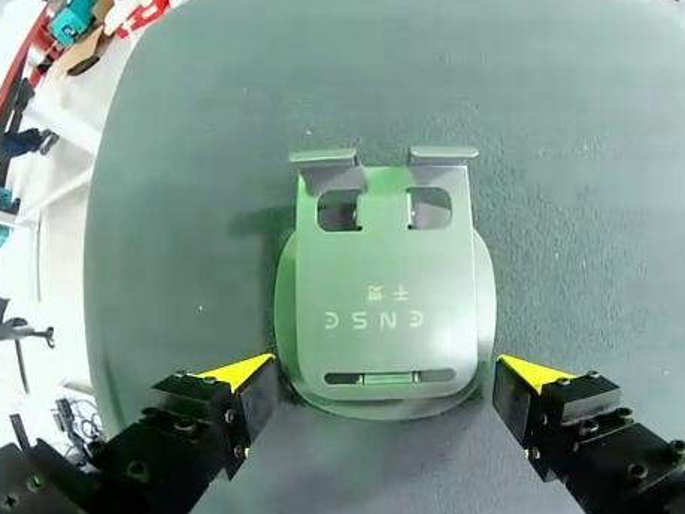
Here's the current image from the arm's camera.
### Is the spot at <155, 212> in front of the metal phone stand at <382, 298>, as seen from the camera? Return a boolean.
False

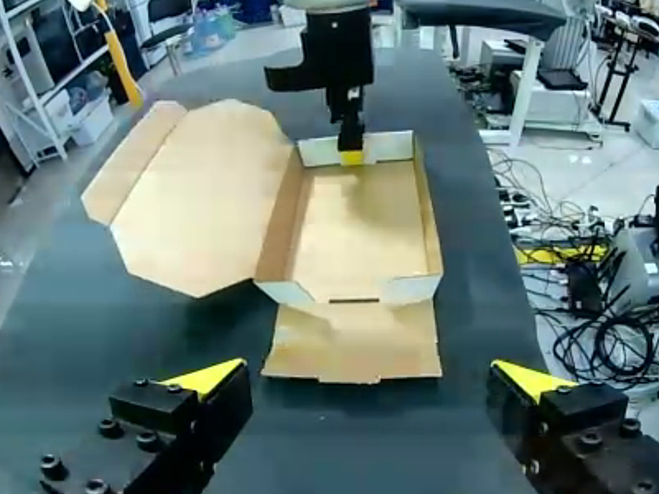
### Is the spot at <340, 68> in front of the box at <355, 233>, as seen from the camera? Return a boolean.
True

